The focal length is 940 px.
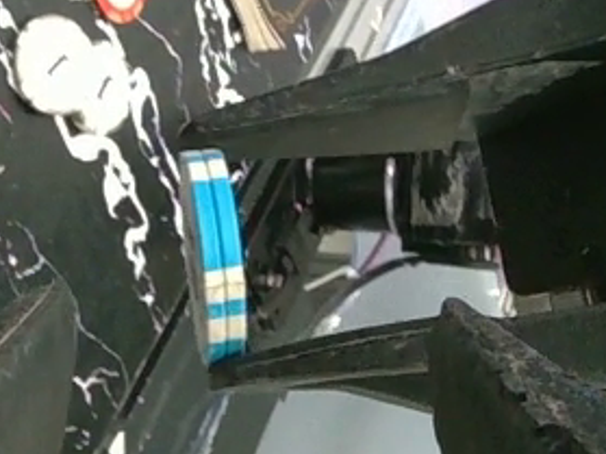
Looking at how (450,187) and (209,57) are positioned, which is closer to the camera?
(209,57)

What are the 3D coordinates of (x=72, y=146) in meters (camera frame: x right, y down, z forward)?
(-0.097, -0.034, 0.391)

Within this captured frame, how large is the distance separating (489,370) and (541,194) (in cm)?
10.1

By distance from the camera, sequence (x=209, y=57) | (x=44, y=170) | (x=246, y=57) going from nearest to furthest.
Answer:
(x=44, y=170) → (x=209, y=57) → (x=246, y=57)

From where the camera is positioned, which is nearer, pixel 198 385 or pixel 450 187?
pixel 198 385

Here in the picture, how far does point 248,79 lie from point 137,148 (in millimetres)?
112

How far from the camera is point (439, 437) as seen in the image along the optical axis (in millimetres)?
131

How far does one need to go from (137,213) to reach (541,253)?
270mm

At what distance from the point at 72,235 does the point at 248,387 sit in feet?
0.786

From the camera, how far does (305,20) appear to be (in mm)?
576

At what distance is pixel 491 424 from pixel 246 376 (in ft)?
0.240

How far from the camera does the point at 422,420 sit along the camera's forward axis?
849 millimetres

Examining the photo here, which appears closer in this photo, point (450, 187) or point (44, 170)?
point (44, 170)

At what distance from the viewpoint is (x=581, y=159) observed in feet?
0.627

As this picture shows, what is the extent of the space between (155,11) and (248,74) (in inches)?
3.72

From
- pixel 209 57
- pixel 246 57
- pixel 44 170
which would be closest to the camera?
pixel 44 170

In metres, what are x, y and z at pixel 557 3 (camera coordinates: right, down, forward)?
(0.044, -0.039, 0.163)

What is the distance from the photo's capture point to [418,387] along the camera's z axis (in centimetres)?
18.2

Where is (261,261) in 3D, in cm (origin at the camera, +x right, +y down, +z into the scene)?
(-2.4, 2.0, 54.2)

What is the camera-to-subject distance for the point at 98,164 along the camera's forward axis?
0.408m

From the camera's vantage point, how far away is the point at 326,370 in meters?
0.168

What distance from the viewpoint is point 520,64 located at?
0.539 feet

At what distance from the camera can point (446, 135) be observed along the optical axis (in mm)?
197
